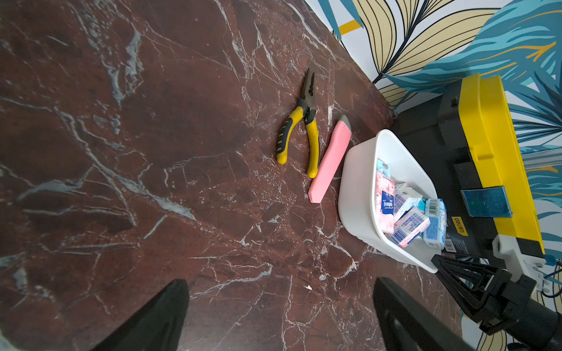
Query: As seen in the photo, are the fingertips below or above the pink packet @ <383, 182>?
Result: below
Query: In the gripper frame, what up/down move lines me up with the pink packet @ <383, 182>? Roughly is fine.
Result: down by 2 in
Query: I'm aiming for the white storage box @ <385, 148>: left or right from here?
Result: right
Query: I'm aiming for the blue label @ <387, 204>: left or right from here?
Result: right
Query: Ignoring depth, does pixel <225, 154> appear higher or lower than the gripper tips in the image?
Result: higher
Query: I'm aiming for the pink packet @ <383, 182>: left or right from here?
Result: right
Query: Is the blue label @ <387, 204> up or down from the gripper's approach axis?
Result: down
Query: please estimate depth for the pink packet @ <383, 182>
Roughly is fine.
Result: 11 in
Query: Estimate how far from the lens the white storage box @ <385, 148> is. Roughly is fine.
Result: 13 in
